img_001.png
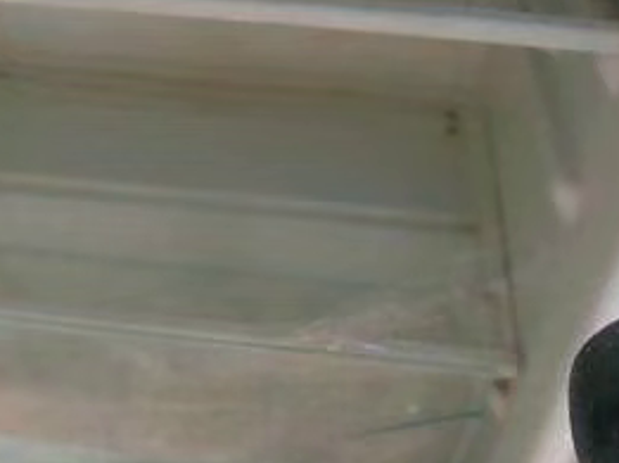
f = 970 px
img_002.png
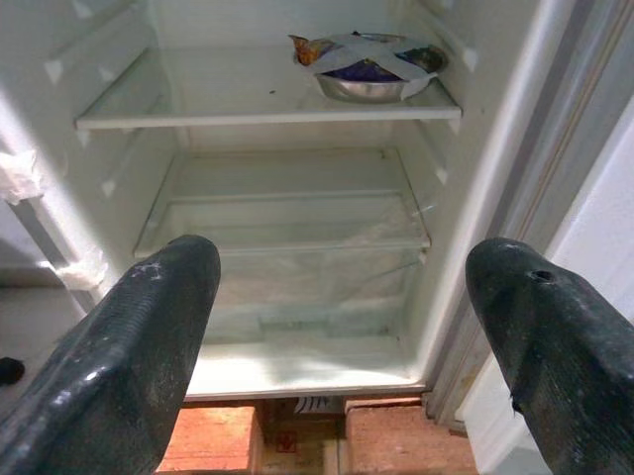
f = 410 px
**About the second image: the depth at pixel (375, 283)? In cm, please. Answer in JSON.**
{"value_cm": 57.6}

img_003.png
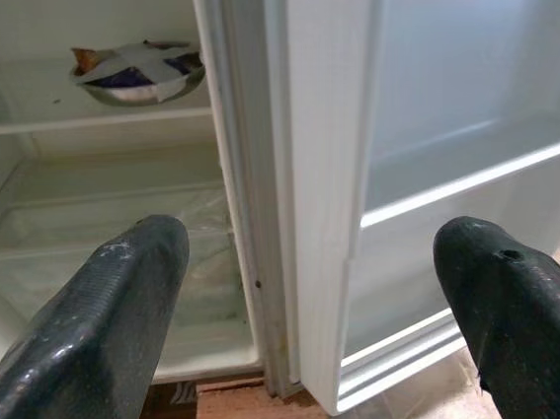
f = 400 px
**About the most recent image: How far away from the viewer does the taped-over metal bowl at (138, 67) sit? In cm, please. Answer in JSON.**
{"value_cm": 46.3}

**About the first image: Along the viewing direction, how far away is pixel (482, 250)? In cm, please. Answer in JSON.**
{"value_cm": 56.7}

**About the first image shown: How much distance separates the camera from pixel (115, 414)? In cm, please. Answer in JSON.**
{"value_cm": 53.9}

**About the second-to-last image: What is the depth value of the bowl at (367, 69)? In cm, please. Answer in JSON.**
{"value_cm": 39.7}

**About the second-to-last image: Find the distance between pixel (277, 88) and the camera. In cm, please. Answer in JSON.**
{"value_cm": 44.3}

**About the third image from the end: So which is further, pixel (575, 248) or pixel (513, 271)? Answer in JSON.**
{"value": "pixel (513, 271)"}

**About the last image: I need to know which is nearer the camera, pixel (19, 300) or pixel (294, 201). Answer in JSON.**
{"value": "pixel (294, 201)"}

